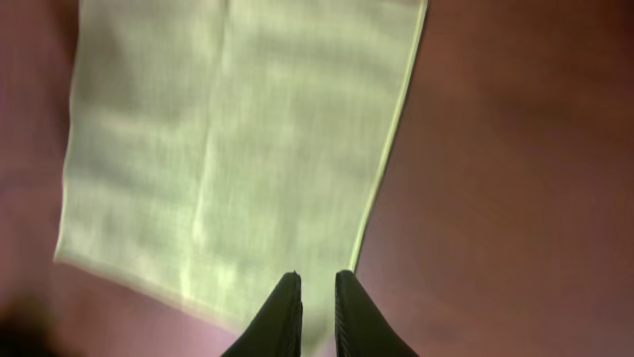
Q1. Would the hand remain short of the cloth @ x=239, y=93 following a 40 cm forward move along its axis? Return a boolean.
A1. false

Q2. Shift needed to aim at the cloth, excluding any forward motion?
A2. Just 6.5 cm left and 2.2 cm up.

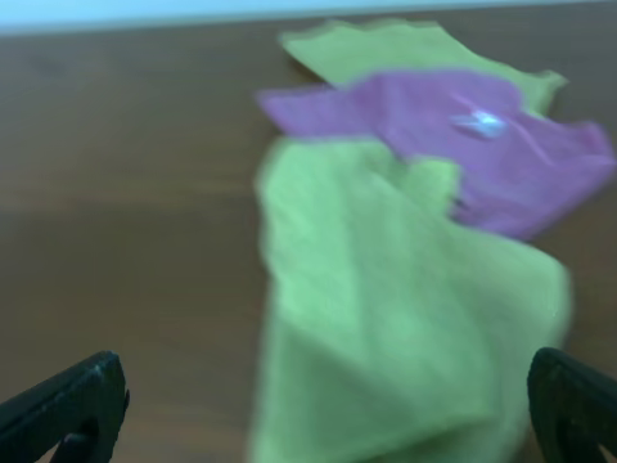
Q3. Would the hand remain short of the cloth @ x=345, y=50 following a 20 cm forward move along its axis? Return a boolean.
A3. true

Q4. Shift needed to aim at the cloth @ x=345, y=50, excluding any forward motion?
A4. Just 2.3 cm right and 6.1 cm up.

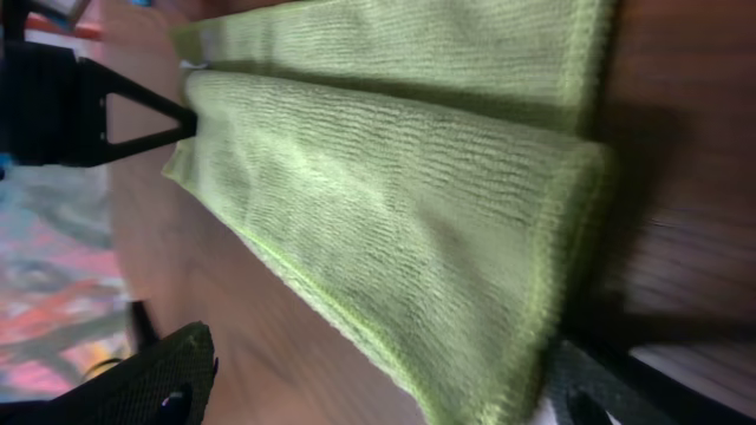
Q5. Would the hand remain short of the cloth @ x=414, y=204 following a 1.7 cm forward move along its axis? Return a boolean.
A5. true

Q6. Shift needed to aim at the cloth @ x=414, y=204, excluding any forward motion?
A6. Just 1.2 cm right and 2.5 cm up.

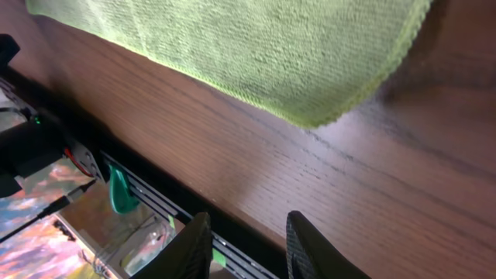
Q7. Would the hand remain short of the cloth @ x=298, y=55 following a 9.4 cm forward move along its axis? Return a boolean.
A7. false

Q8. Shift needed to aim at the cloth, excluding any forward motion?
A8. Just 2.4 cm right and 5.8 cm up.

